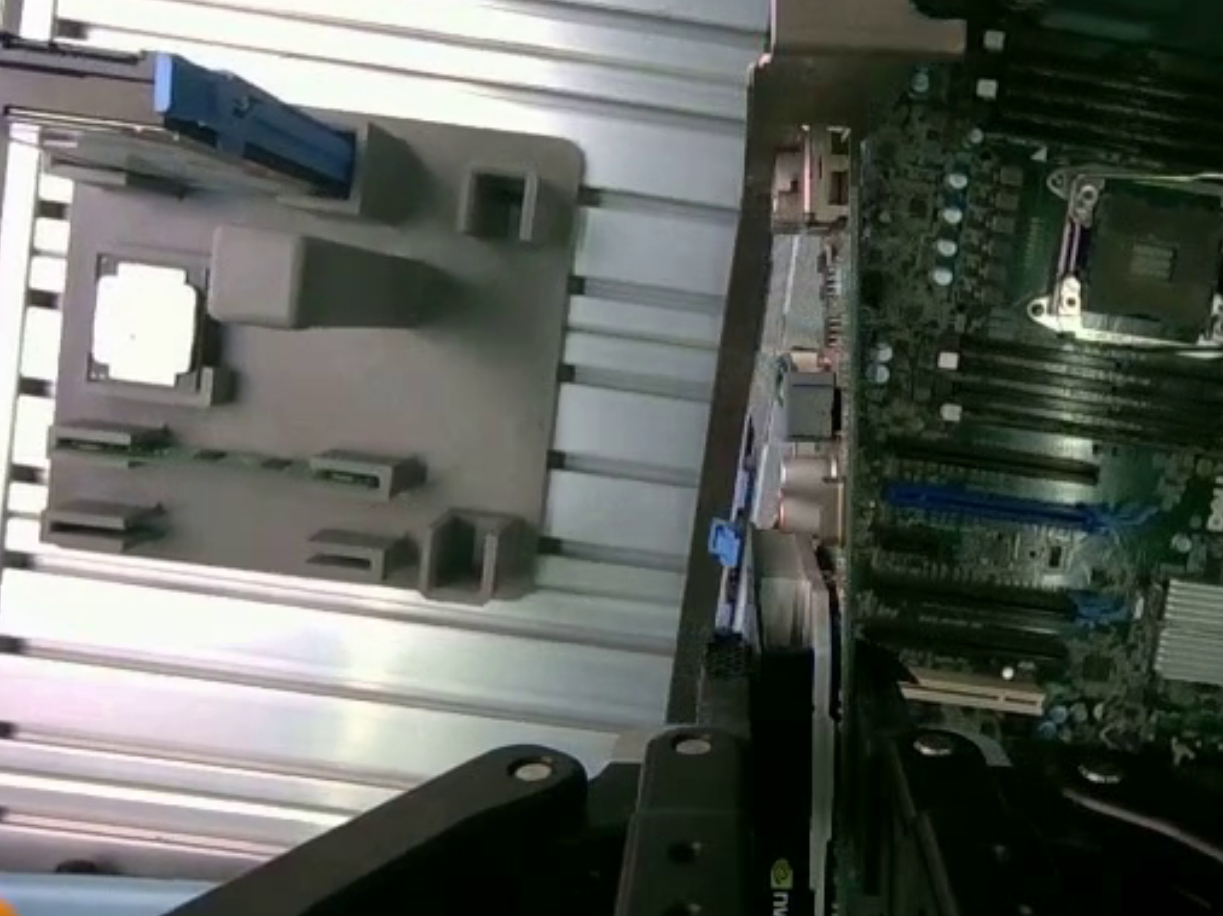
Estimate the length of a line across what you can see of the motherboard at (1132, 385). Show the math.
Actual size ≈ 30.4 cm
Endpoints: (1068, 740), (1192, 58)
Size in the image = √((1192 − 1068)² + (740 − 58)²) = 693 px
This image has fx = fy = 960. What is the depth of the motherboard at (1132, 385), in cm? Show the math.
Depth = focal length × actual size ÷ size in the image = 960 × 30.4 ÷ 693 = 42.1 cm
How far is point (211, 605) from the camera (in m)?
0.433
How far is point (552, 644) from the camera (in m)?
0.438
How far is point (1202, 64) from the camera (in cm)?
40.6
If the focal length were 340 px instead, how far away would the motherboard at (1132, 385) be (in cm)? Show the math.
Depth = focal length × actual size ÷ size in the image = 340 × 30.4 ÷ 693 = 14.9 cm
